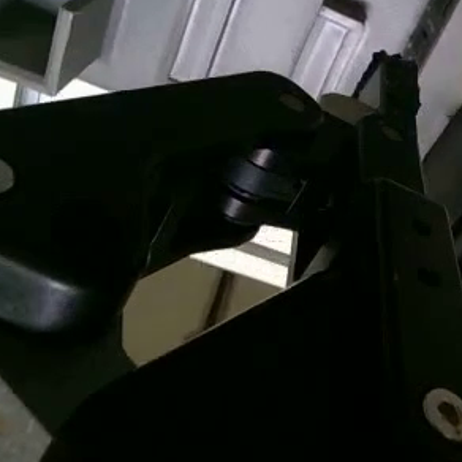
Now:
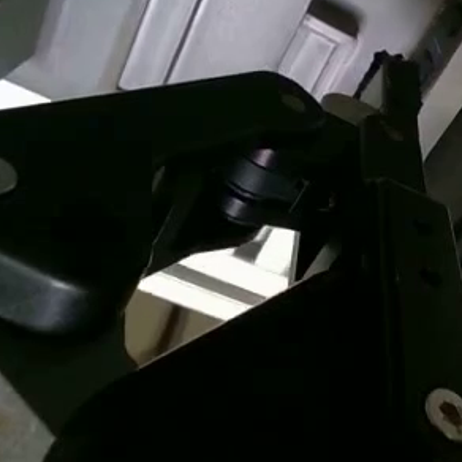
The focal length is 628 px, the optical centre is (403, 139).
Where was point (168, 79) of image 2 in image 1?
[210, 71]
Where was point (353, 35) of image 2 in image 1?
[362, 21]
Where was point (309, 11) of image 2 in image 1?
[324, 4]
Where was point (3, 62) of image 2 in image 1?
[80, 61]
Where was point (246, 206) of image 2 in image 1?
on the gripper
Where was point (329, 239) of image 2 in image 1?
on the gripper
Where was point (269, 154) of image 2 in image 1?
on the gripper
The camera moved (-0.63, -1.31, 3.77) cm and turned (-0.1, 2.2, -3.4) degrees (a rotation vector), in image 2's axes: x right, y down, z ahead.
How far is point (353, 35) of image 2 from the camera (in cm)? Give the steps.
Match in image 1: (362, 21)
Lens distortion: small
With the camera's turn undone = (362, 21) rotated by (0.1, -2.2, 3.4) degrees = (345, 17)
Disparity in y = 17 − 35 = -18 px
Pixels from centre = 17 − 139 = -122 px
Depth = (focal length × move down − pixels from centre × move ahead) / disparity = (628 × (-1.31) − (-122) × 3.77) / (-18) = (-822.68 − (-459.94)) / (-18) = -362.74 / (-18) = 20.2 cm
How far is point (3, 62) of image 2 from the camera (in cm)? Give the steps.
Match in image 1: (80, 61)
Lens distortion: small
With the camera's turn undone = (80, 61) rotated by (0.1, -2.2, 3.4) degrees = (54, 38)
Disparity in x = 54 − 3 = 51 px
Pixels from centre = 54 − 403 = -349 px
Depth = (focal length × move right − pixels from centre × move ahead) / disparity = (628 × (-0.63) − (-349) × 3.77) / 51 = (-395.64 − (-1315.73)) / 51 = 920.09 / 51 = 18.0 cm
